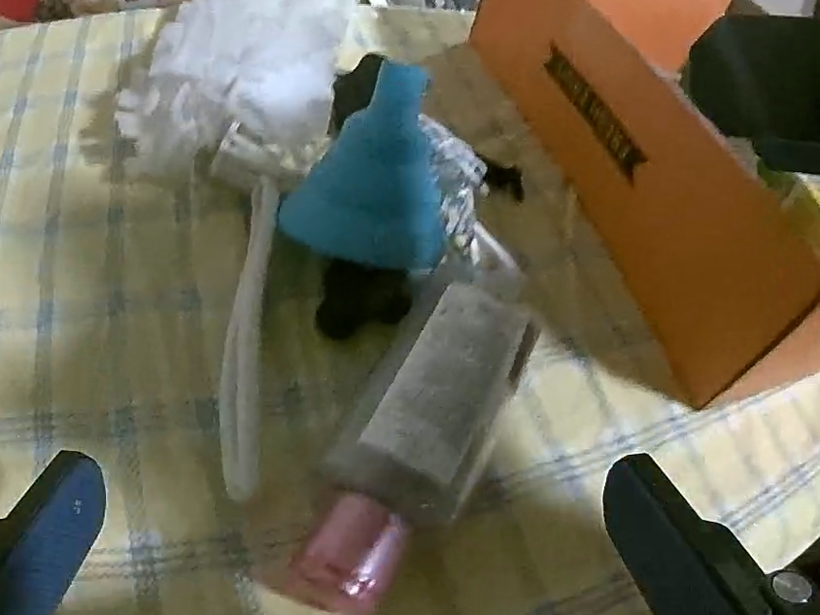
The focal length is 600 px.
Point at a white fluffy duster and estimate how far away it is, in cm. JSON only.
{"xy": [247, 53], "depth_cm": 23.6}
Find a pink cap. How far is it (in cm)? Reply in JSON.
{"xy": [344, 567], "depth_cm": 14.1}
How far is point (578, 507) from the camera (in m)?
0.188
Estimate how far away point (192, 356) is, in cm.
20.5
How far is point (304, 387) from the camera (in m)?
0.204
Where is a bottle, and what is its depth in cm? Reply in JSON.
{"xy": [408, 458], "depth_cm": 15.8}
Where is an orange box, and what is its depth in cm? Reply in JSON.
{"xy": [587, 32], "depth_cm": 25.6}
